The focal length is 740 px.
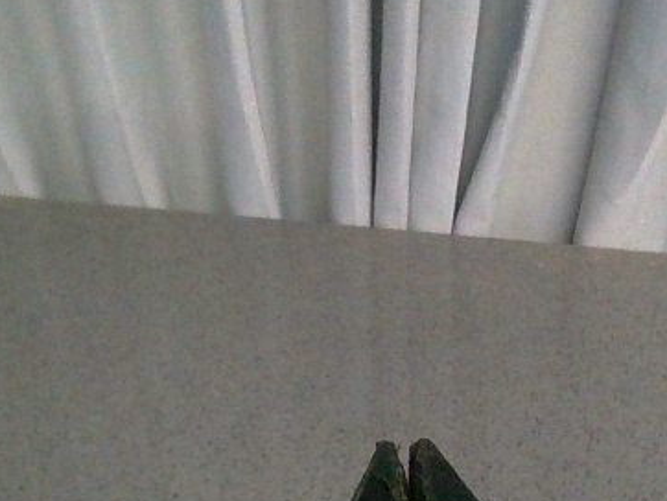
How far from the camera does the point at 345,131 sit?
2.054ft

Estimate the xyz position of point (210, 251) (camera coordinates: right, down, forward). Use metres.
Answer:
(-0.107, 0.001, 0.644)

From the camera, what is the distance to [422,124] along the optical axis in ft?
1.97

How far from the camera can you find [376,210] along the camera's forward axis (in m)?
0.67

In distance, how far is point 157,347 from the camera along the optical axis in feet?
1.70

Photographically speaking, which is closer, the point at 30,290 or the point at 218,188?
the point at 30,290

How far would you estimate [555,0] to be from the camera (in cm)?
52.7

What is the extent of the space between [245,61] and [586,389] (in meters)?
0.37

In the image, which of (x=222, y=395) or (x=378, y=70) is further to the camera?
(x=378, y=70)

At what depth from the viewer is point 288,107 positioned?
65.9 cm

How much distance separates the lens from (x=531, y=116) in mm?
583

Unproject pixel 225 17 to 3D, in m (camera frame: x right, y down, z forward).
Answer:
(-0.085, -0.183, 0.591)

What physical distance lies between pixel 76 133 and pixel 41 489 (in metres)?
0.42

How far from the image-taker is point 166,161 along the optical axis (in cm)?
72.3

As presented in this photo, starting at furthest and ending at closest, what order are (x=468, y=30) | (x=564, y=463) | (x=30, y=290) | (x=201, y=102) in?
1. (x=201, y=102)
2. (x=30, y=290)
3. (x=468, y=30)
4. (x=564, y=463)

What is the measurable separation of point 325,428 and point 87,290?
26.0 centimetres

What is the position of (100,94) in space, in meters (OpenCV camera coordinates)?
(-0.212, -0.141, 0.682)

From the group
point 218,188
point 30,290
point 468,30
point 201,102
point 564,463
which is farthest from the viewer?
point 218,188

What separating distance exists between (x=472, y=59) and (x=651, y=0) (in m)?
0.13

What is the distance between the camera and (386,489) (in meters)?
0.08

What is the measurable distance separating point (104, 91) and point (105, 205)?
11.8 cm

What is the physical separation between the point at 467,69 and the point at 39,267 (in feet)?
1.28
